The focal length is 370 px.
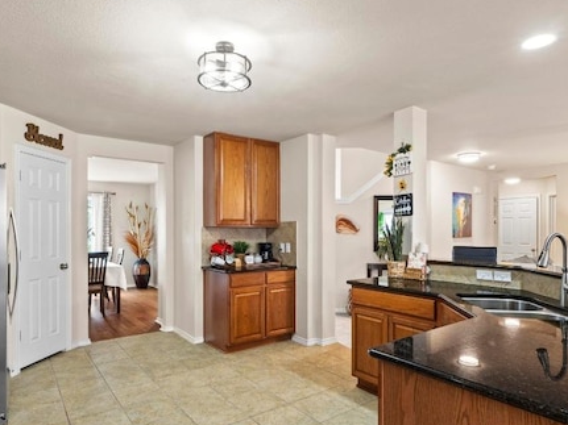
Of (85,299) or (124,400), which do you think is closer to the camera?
(124,400)

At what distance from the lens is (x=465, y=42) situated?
2.26m

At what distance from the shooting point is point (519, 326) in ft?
5.07

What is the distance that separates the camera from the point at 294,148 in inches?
177

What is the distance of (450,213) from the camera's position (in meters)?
6.40

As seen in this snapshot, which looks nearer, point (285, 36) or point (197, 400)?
point (285, 36)

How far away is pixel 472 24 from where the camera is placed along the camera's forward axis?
2.06 m

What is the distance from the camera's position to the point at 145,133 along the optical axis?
4.22 meters

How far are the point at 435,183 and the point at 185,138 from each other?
160 inches

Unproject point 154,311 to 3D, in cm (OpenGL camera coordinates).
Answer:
(-205, -158, -573)

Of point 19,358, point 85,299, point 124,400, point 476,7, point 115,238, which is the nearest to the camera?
point 476,7

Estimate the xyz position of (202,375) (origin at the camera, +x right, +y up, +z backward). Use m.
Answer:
(-0.74, -1.48, -3.22)

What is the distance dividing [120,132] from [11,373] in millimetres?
2598

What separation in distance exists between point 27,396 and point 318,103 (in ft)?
11.0

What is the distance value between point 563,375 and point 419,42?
188 centimetres

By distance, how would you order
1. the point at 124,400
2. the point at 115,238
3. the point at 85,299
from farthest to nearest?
the point at 115,238, the point at 85,299, the point at 124,400

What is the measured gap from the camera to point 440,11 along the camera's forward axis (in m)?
1.94

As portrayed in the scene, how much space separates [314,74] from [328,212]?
1.93m

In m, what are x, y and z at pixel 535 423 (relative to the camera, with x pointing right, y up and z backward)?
(0.61, -0.51, -0.88)

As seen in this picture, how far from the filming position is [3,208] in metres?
2.34

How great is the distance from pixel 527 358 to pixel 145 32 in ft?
7.56

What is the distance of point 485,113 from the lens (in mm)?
3661

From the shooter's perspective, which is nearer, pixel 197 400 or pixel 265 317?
pixel 197 400
